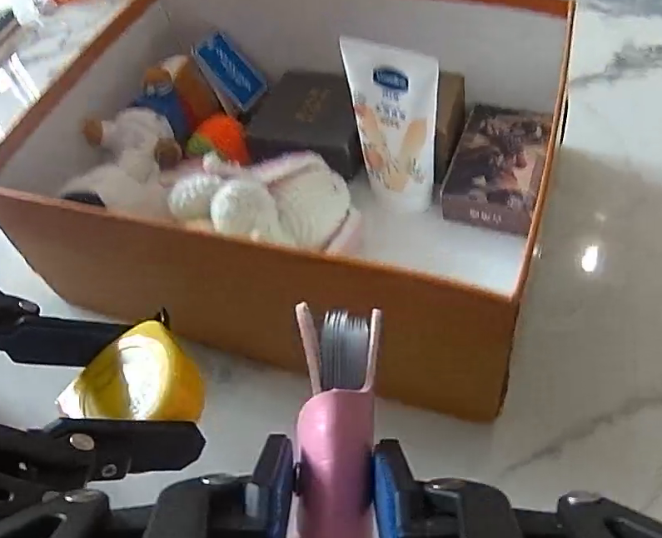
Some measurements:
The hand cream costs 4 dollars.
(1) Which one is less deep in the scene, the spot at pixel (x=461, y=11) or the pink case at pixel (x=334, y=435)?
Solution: the pink case at pixel (x=334, y=435)
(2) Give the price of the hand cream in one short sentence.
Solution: The hand cream costs 4 dollars.
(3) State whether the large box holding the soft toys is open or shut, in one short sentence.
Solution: The large box is open at the top.
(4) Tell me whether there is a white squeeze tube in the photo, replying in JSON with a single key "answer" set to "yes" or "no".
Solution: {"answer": "yes"}
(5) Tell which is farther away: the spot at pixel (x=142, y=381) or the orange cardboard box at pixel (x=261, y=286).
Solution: the orange cardboard box
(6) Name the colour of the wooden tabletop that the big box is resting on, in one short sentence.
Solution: The surface isn't wooden; it looks like white marble with grey veins.
